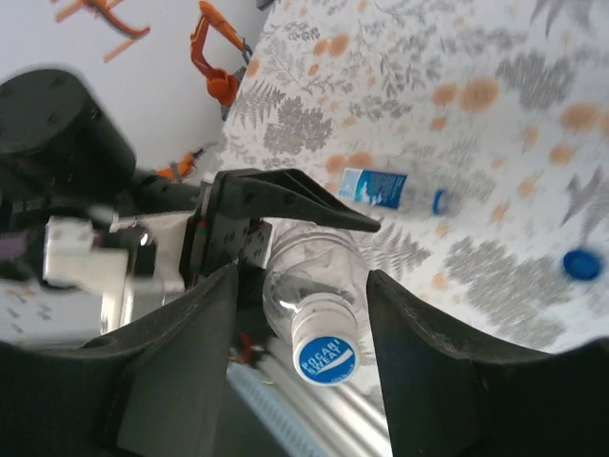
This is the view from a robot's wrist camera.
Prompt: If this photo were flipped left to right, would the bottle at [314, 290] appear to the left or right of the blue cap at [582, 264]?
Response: Right.

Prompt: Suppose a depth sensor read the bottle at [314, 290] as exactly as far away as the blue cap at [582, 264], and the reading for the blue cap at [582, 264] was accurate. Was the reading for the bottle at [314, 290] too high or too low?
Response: Too high.

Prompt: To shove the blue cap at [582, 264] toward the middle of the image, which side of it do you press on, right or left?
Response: Right.

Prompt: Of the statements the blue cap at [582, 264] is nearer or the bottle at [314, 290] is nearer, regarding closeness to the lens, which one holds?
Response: The bottle is nearer.

